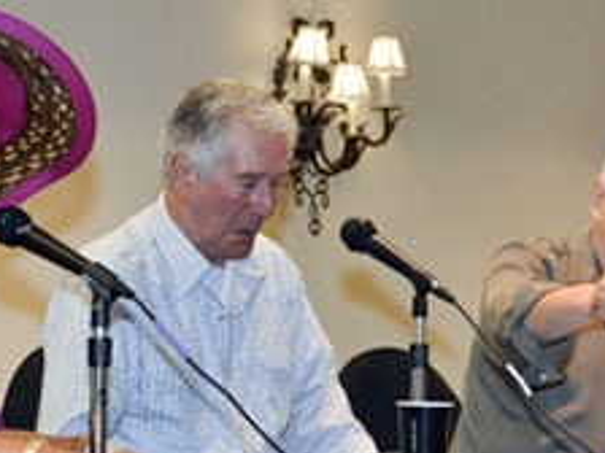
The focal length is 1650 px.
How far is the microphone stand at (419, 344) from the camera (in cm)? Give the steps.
Edge pixels: (422, 291), (418, 400)
True size across the view ≈ 16.0 cm
Apparent size = √((422 - 418)² + (400 - 291)²) = 109 px
Depth = focal length × true size / apparent size = 1650 × 16.0 / 109 = 242.2 cm
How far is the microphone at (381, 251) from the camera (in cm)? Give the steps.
Edge pixels: (339, 230), (456, 297)
True size across the view ≈ 19.9 cm
Apparent size = √((456 - 339)² + (297 - 230)²) = 135 px
Depth = focal length × true size / apparent size = 1650 × 19.9 / 135 = 243.2 cm
